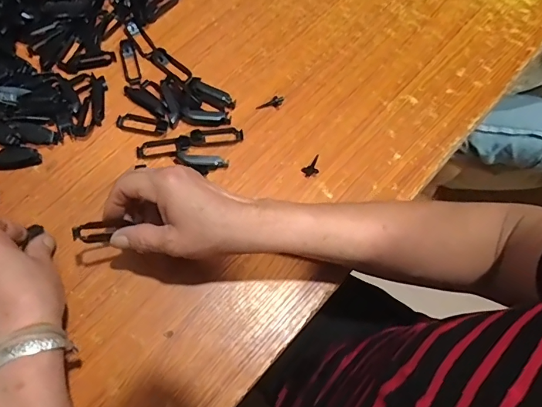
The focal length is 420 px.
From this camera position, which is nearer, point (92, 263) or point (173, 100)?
point (92, 263)

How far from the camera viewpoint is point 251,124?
0.466 m

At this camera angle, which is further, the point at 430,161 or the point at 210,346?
the point at 430,161

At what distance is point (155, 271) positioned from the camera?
39.7 centimetres

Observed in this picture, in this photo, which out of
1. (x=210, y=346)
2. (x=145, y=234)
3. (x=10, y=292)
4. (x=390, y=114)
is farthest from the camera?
(x=390, y=114)

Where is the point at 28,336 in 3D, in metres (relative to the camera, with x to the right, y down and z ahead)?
(-0.172, 0.094, 0.279)

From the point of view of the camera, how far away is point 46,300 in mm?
301

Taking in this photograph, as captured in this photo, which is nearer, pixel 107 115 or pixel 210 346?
pixel 210 346

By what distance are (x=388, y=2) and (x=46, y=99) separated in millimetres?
425

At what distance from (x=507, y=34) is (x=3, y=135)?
0.593 metres

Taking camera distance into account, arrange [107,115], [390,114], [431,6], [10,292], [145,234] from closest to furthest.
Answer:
[10,292]
[145,234]
[107,115]
[390,114]
[431,6]

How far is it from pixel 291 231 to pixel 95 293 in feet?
0.645

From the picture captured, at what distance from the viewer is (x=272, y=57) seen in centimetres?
50.3

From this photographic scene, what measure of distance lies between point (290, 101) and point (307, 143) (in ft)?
0.184

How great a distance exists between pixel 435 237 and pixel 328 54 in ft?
0.877

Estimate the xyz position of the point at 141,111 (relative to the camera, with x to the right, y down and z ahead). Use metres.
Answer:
(-0.142, -0.101, 0.449)

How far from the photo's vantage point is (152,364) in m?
0.365

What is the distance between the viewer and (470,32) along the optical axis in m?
0.549

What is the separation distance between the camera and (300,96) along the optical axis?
489mm

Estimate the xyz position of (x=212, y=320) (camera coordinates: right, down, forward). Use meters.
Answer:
(-0.056, 0.110, 0.386)

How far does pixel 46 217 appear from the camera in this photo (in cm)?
39.7

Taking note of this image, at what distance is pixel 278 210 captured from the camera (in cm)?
34.1

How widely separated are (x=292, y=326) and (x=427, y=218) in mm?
154
